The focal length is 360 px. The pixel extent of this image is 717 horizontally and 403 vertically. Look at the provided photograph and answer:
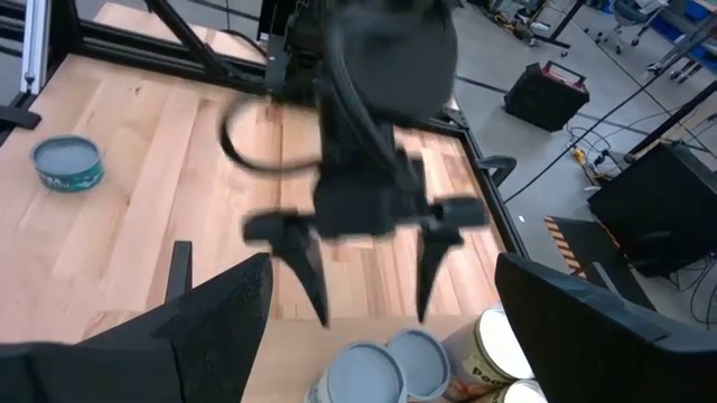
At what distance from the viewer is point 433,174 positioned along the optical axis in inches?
27.37

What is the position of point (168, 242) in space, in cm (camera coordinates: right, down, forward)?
(-22.3, 4.5, 43.0)

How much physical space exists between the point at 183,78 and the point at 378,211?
55.7 cm

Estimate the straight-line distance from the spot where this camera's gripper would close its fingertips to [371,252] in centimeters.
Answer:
42.2

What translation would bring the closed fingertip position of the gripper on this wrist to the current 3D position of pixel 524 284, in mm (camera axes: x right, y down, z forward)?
(33, 2, -17)

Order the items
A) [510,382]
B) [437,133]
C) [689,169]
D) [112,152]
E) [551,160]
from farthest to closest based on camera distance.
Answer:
[551,160] > [689,169] > [437,133] > [112,152] > [510,382]

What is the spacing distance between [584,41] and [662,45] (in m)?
1.796

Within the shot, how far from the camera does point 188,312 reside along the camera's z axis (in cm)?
6.7

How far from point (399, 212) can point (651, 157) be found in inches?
107.73

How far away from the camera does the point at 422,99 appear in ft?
0.655

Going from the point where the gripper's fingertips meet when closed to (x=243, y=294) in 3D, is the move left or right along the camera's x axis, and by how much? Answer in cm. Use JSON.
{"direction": "left", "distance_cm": 3.6}

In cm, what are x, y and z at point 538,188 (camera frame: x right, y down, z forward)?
(129.3, -11.5, 254.5)

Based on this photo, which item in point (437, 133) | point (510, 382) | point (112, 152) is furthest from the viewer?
point (437, 133)

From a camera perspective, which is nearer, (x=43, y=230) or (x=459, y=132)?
(x=43, y=230)

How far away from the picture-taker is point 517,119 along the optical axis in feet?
10.303

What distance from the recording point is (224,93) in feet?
2.082

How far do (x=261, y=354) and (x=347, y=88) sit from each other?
275 mm

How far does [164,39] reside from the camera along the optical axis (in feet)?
2.107

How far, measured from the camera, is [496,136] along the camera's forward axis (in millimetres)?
2828

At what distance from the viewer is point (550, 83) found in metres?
2.903

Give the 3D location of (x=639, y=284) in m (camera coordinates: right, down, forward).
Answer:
(1.724, 0.485, 2.174)

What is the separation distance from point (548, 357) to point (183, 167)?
519 mm

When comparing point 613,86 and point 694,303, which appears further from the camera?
point 613,86

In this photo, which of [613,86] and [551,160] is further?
[613,86]

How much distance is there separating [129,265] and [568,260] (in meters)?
2.297

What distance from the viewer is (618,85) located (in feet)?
15.186

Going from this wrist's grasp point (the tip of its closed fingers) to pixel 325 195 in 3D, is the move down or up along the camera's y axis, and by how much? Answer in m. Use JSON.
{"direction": "up", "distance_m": 0.024}
